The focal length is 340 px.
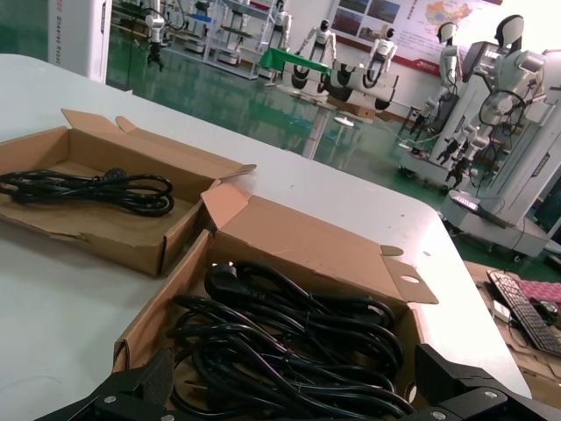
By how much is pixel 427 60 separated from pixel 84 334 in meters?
5.044

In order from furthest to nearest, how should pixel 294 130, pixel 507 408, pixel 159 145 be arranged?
pixel 294 130
pixel 159 145
pixel 507 408

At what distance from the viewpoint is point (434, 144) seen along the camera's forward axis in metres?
2.949

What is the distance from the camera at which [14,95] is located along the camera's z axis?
2.178ft

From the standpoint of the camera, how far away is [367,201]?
0.715m

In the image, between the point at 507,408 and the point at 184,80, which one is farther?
the point at 184,80

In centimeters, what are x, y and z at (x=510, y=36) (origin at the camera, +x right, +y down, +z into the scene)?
(145.6, -112.1, 216.2)

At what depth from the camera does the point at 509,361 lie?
41.3cm

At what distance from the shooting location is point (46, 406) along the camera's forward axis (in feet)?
0.756

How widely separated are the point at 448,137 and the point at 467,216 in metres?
0.917

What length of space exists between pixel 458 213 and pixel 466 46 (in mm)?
3286

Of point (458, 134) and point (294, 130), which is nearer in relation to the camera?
point (458, 134)

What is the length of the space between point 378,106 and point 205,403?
5.378 feet

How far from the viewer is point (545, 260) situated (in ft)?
7.409

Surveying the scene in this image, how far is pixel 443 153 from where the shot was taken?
2328 mm

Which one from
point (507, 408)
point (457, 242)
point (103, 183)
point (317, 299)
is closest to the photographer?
point (507, 408)

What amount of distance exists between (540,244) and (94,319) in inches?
94.86

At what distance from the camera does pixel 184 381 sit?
0.265m

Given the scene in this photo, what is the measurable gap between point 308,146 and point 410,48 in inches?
130.42

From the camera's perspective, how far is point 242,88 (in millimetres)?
4428

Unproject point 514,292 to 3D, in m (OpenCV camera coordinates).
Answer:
(0.886, 0.305, 1.293)

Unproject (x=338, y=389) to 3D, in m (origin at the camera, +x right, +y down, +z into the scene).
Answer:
(0.041, 0.129, 0.248)

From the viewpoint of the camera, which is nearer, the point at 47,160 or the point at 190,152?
the point at 47,160
